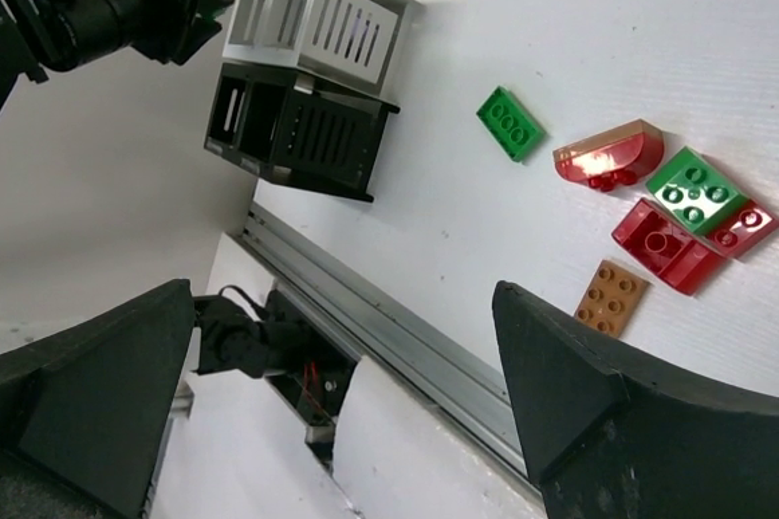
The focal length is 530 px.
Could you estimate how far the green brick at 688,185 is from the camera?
29.8 centimeters
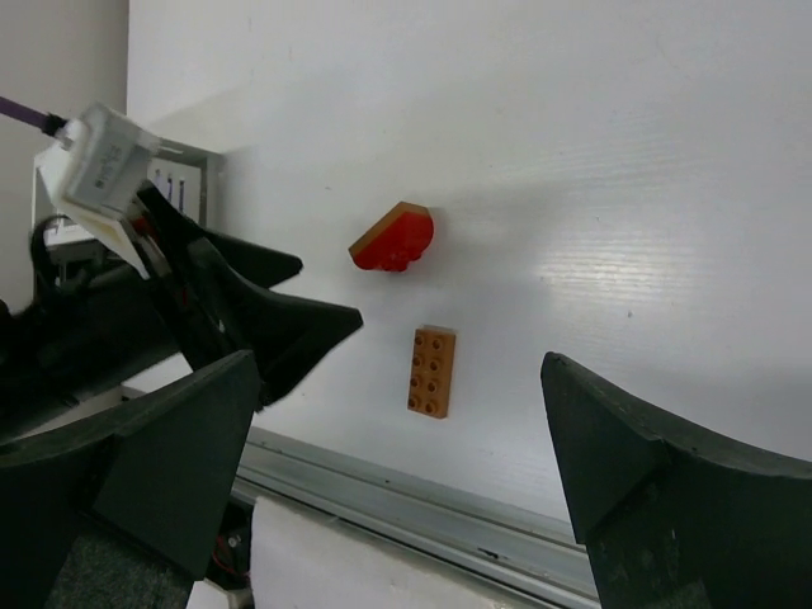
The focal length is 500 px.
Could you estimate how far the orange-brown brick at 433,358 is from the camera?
37.0 centimeters
